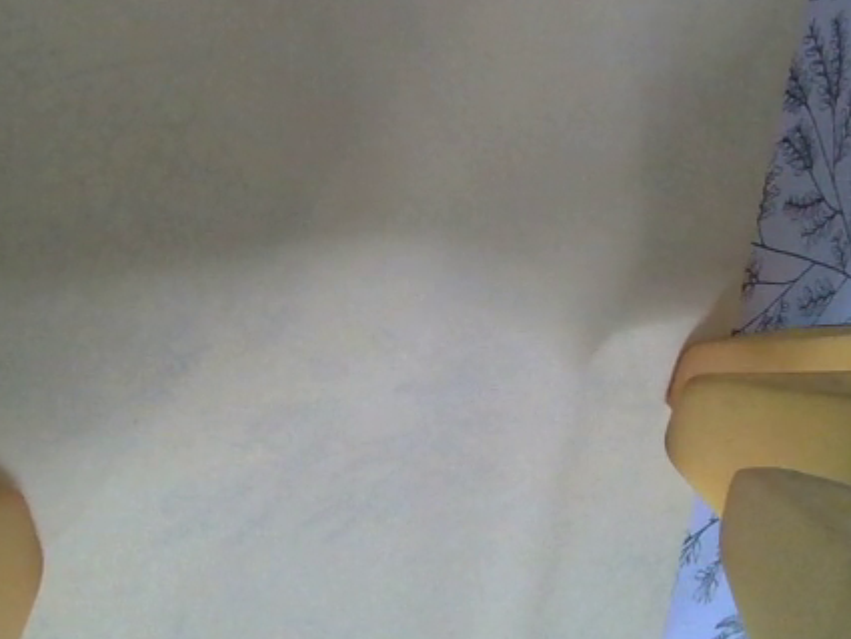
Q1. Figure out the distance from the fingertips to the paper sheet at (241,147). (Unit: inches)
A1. 1.9

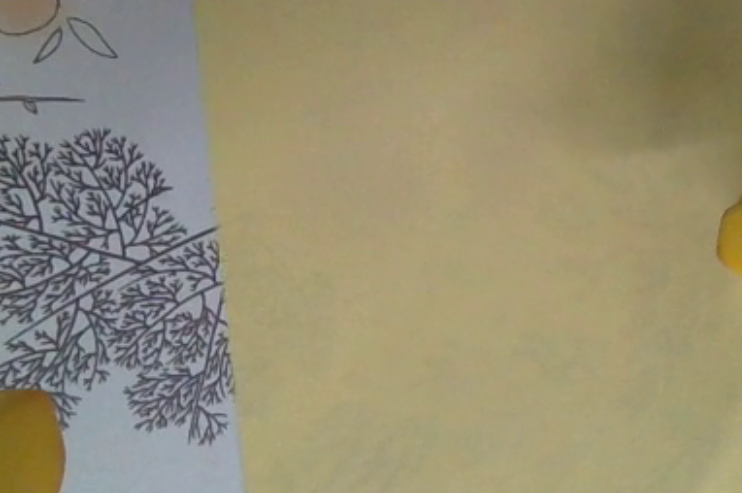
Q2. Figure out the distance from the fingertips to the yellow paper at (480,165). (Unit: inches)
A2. 4.2

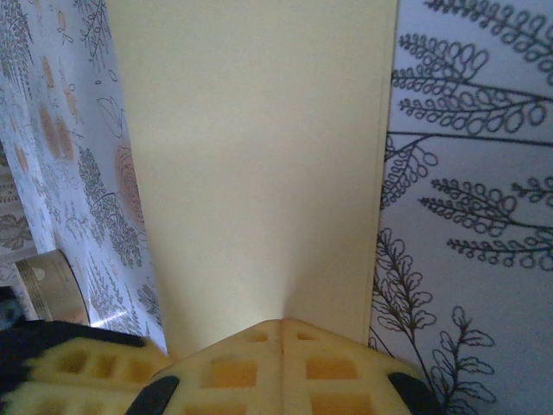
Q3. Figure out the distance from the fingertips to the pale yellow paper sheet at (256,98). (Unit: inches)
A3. 2.5

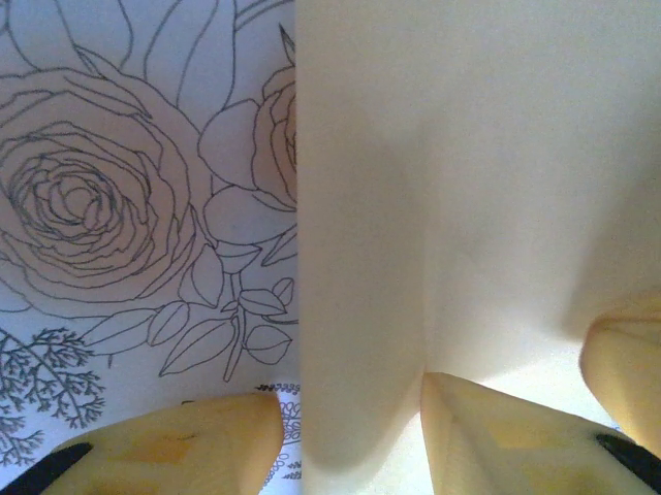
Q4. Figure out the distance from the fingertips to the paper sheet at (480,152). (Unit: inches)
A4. 2.4

